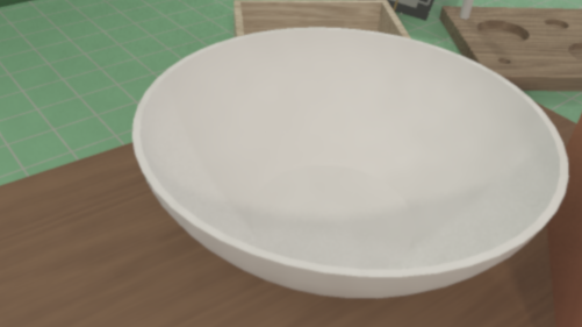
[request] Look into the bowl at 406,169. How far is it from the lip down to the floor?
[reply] 6 cm
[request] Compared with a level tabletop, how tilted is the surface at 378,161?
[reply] 39°
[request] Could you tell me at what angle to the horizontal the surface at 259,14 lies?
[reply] 90°
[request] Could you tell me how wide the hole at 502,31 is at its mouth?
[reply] 4 cm
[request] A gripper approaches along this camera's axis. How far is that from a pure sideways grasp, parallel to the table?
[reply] 38°
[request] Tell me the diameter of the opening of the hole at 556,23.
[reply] 2 cm
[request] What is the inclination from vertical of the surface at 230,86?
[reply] 34°
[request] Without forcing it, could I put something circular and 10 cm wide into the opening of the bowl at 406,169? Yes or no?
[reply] Yes
